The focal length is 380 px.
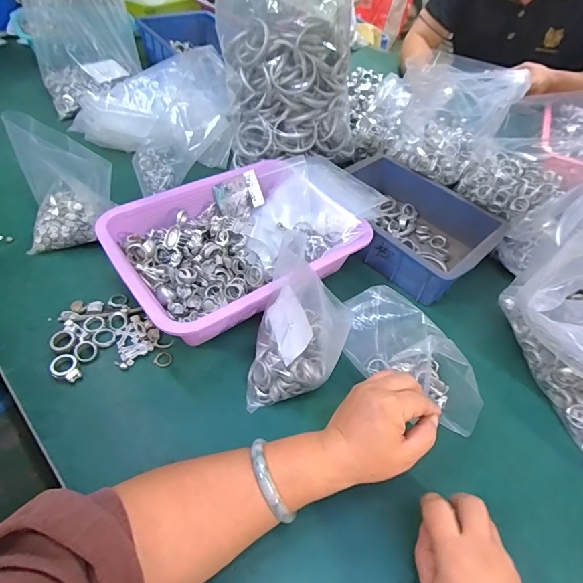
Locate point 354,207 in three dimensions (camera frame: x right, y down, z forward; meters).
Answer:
(0.088, -0.117, 0.532)

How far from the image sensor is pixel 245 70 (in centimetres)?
57.6

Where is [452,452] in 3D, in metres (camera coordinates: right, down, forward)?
(0.169, 0.169, 0.407)

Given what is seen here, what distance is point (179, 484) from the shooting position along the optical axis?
0.990 feet

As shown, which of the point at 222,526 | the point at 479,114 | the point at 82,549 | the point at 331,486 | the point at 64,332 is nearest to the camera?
the point at 82,549

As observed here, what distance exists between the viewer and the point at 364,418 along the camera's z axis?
31.9cm

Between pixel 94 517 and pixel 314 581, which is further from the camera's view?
pixel 314 581

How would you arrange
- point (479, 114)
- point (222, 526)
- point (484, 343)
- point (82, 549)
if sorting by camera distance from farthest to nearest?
point (479, 114), point (484, 343), point (222, 526), point (82, 549)

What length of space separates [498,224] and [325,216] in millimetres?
260

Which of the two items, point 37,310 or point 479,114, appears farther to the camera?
point 479,114

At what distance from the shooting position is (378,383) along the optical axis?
33.8 cm

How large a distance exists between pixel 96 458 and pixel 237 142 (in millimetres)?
511

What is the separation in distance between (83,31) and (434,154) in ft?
2.430

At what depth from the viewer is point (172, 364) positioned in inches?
17.40

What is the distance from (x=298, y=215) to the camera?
56.1cm

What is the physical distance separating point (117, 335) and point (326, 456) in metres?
0.284

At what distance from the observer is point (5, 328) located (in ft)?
1.491

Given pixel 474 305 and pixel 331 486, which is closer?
pixel 331 486

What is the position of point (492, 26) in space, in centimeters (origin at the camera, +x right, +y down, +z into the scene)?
(50.4, -66.3, 94.3)

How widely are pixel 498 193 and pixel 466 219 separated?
5.9 centimetres

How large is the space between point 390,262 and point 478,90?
0.330 meters

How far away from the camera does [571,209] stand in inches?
18.61

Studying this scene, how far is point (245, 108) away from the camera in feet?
2.018
